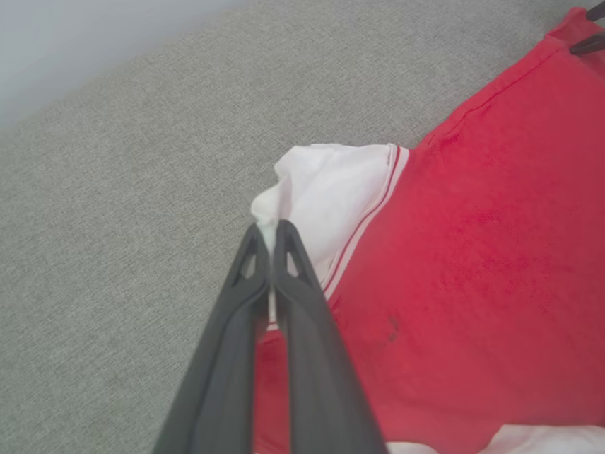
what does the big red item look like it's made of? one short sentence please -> it looks like it's made of soft fabric.
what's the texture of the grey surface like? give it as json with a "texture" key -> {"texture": "fine speckled"}
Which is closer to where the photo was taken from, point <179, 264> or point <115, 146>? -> Point <179, 264>.
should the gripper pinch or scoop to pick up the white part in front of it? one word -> pinch
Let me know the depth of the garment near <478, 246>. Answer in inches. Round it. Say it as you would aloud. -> Nine inches.
